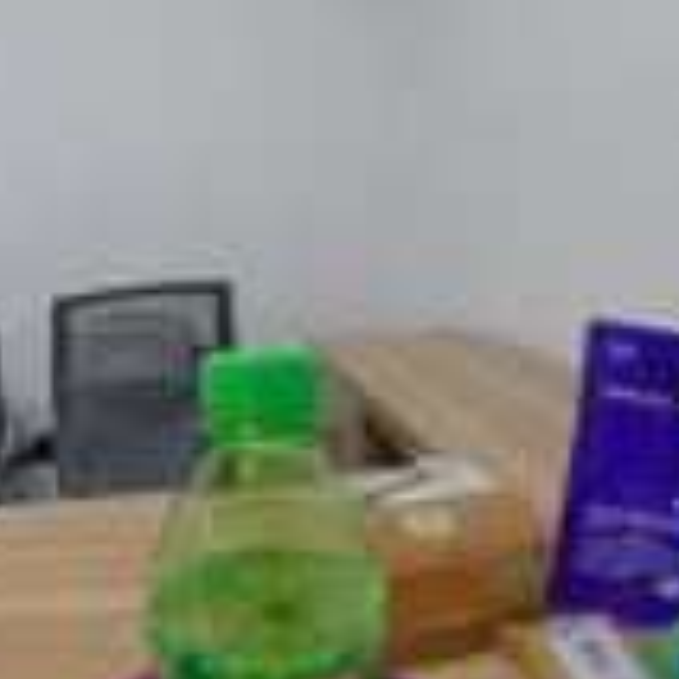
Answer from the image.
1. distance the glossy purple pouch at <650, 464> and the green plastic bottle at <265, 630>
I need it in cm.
about 31.3 centimetres
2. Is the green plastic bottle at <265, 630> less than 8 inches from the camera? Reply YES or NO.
YES
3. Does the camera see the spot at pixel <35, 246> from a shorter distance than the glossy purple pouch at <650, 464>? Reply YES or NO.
NO
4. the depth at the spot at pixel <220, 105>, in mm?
about 1442 millimetres
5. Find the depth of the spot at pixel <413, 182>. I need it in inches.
about 64.3 inches
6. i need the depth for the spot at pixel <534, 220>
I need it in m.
about 1.166 metres
